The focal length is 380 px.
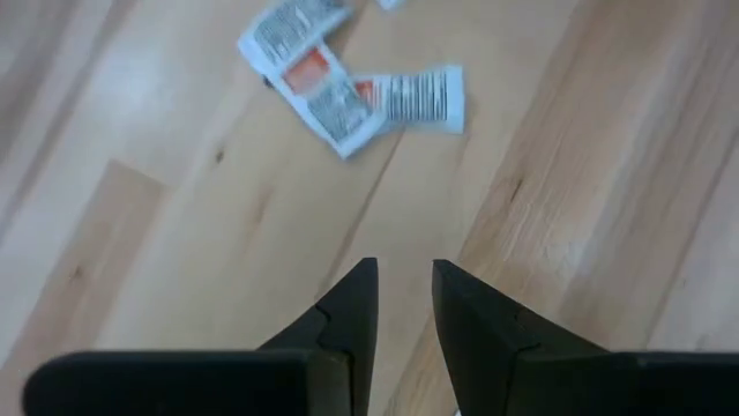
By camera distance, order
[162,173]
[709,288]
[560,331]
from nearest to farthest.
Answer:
1. [560,331]
2. [709,288]
3. [162,173]

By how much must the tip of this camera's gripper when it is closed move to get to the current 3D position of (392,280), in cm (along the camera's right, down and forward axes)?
(-0.1, 1.2, 5.0)

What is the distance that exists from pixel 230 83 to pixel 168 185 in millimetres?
58

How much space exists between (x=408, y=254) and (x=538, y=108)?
83 millimetres

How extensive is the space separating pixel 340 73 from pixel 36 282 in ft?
0.60

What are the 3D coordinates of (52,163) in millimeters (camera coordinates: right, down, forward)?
(-165, -23, 194)

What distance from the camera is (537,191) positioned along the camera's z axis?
154mm

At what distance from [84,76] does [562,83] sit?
235mm

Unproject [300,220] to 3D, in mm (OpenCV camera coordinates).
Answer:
(-31, 5, 169)

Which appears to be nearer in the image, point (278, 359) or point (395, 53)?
point (278, 359)

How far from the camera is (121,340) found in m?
0.18

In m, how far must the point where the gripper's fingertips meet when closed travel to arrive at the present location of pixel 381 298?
0.05

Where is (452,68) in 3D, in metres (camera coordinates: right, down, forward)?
(0.036, -0.061, 0.164)

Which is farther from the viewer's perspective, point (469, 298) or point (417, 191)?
point (417, 191)

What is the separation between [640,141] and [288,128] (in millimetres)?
149

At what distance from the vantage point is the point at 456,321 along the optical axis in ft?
0.28

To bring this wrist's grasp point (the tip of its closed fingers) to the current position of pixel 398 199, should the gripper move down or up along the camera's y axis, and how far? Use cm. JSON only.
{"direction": "up", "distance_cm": 2.2}

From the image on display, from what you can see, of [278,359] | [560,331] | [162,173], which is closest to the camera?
[278,359]

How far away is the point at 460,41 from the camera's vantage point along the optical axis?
0.17 metres

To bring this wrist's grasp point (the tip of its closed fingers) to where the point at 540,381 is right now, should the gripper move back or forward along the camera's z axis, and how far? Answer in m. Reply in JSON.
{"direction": "back", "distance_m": 0.058}

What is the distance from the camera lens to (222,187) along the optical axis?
177 millimetres

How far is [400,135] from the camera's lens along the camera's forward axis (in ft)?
0.55

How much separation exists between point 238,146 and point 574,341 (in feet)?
0.52

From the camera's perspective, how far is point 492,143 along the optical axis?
159 millimetres

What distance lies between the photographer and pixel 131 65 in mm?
193

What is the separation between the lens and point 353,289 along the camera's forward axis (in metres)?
0.08
